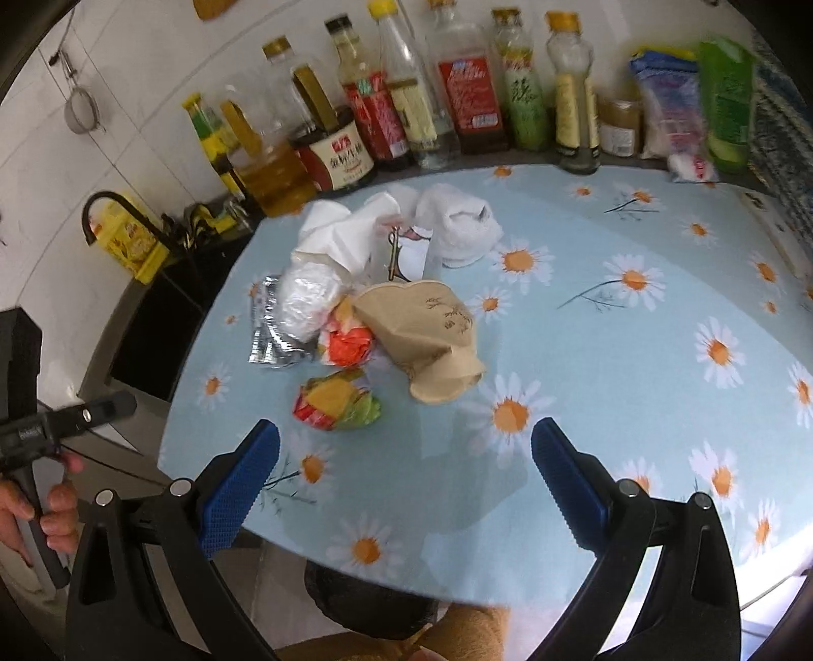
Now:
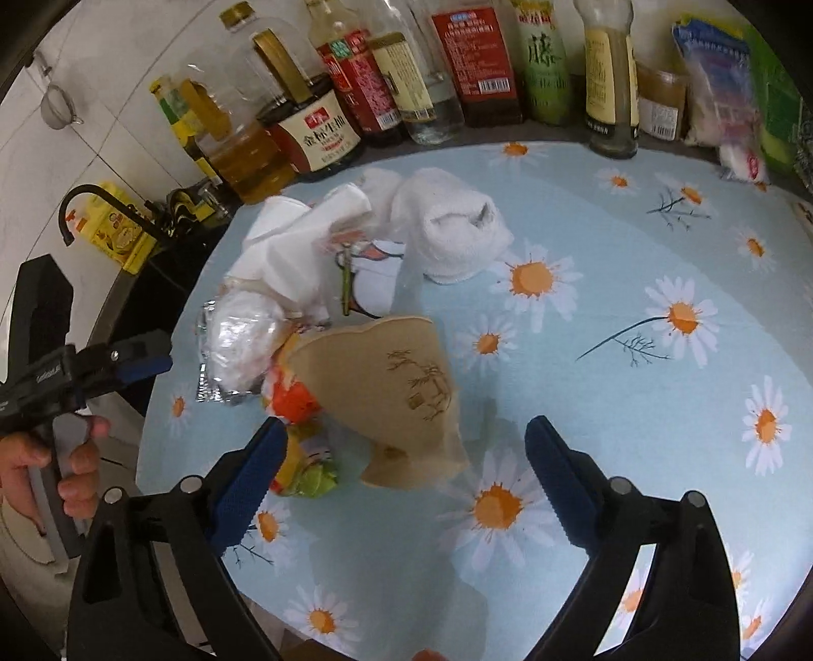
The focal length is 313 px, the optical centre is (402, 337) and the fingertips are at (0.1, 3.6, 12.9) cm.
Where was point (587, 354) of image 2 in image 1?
[563, 306]
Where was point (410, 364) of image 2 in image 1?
[442, 305]
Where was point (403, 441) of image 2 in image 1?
[444, 347]
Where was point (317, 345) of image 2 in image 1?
[376, 291]
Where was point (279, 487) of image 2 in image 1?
[329, 421]
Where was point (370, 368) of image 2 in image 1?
[415, 307]
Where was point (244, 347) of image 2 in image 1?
[313, 300]
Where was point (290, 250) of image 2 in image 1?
[347, 234]
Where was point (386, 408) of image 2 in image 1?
[429, 329]
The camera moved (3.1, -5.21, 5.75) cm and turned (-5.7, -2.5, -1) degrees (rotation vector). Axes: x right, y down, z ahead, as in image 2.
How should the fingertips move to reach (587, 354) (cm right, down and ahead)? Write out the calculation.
In image 1: (563, 306)
Lens distortion: too large to triangulate
Depth by eye ≈ 15.1 cm
Right of the camera ≈ 10.2 cm
Down from the camera ≈ 0.9 cm
From the fingertips = (right, down, depth) − fingertips = (10.2, 0.9, 15.1) − (0.1, 3.6, 12.9) = (10.1, -2.7, 2.2) cm
Between the fingers? no
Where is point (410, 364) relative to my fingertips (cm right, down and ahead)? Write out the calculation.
In image 1: (442, 305)
Lens distortion: small
Without the rotation = (442, 305) rotated by (5.7, 2.5, 1) degrees = (458, 274)
Disparity in y = 274 − 364 = -90 px
Pixels from centre = 274 − 337 = -63 px
Depth = (focal length × move down − pixels from centre × move ahead) / disparity = (313 × (-5.21) − (-63) × 5.75) / (-90) = (-1630.73 − (-362.25)) / (-90) = -1268.48 / (-90) = 14.1 cm
Right of the camera = (x − centre x) × depth / focal length = (410 − 402) × 14.1 / 313 = 0.4 cm
Down from the camera = (y − centre y) × depth / focal length = (364 − 337) × 14.1 / 313 = 1.2 cm
From the fingertips = (right, down, depth) − fingertips = (0.4, 1.2, 14.1) − (0.1, 3.6, 12.9) = (0.3, -2.4, 1.2) cm
Between the fingers? no
